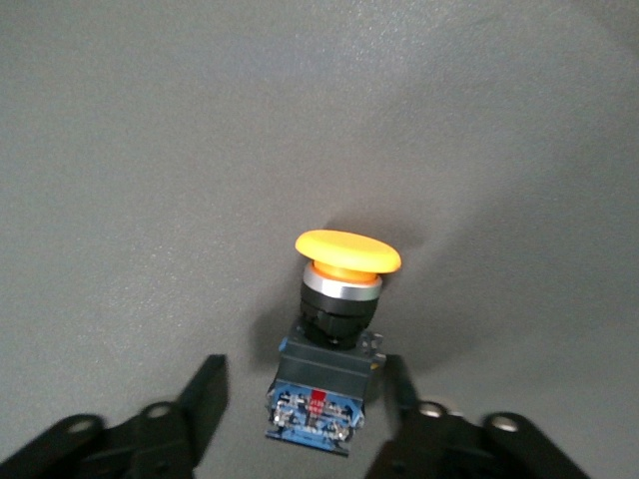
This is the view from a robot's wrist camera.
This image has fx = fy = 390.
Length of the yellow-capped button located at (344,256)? 1.5 inches.
